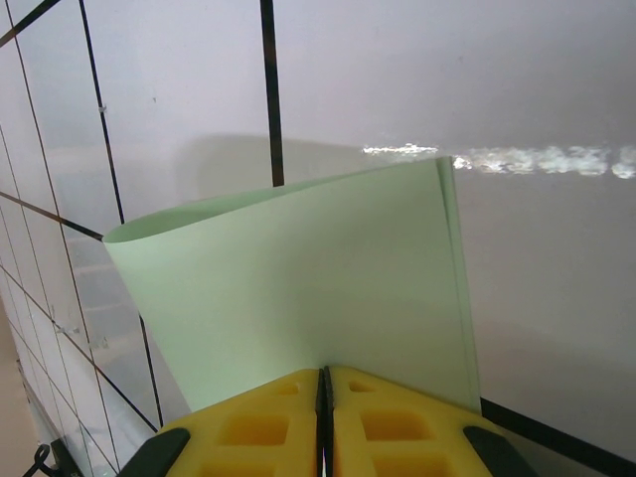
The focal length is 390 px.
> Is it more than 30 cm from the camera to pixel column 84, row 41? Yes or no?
no
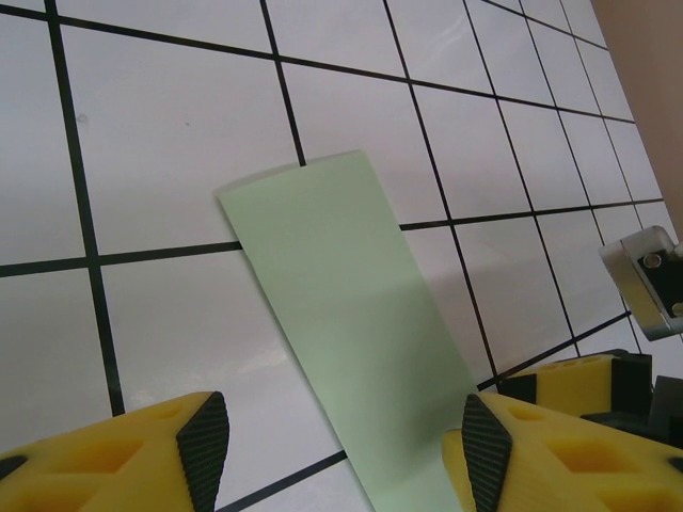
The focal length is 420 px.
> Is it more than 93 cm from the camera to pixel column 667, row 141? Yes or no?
no
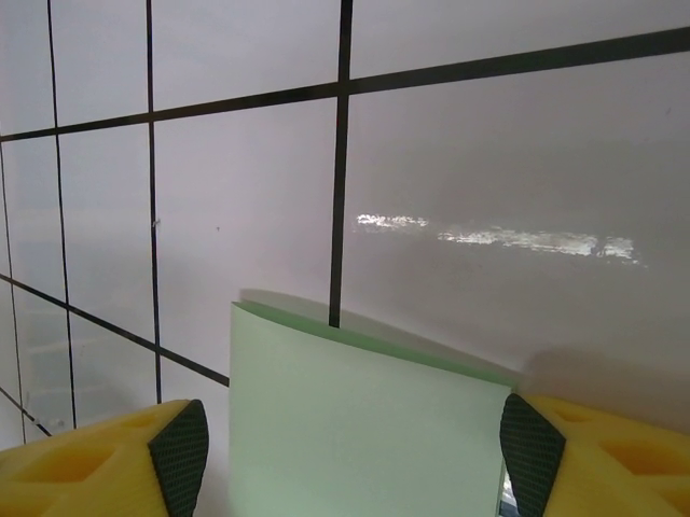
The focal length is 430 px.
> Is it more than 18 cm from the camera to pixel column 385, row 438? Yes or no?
no
